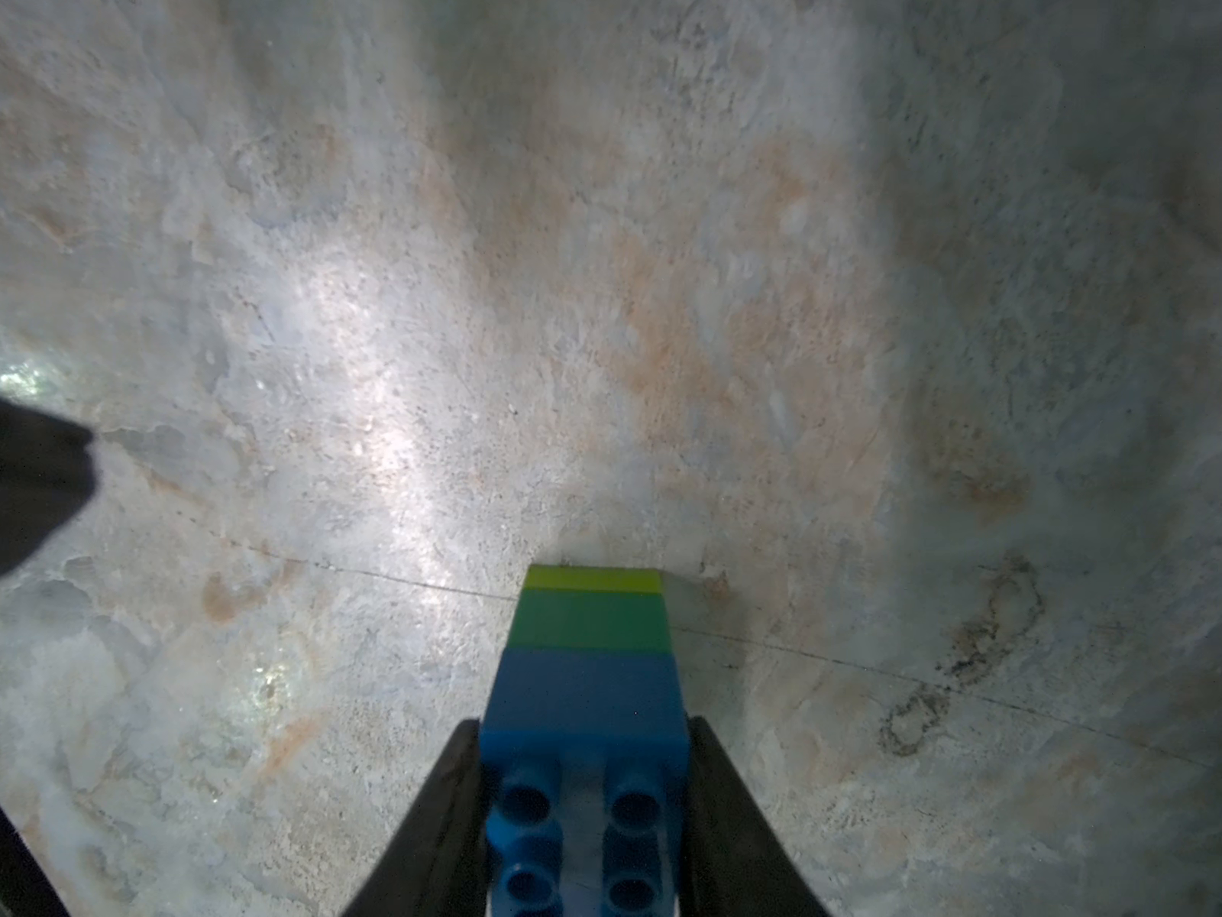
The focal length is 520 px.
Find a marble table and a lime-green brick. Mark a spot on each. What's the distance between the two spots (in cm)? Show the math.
Marble table: at (382, 318), depth ≈ 10.4 cm
Lime-green brick: at (591, 579), depth ≈ 11.7 cm
Difference across the image ≈ 6.7 cm
Depth difference = 11.7 − 10.4 = 1.3 cm
Straight-line distance = √(difference across the image² + depth difference²) = √(6.7² + 1.3²) = 6.8 cm
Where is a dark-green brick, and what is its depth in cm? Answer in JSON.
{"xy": [591, 624], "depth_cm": 10.7}
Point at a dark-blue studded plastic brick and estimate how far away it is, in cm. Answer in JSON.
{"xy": [583, 688], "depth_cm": 9.2}
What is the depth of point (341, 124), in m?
0.093
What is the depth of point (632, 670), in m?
0.096
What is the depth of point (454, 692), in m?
0.132
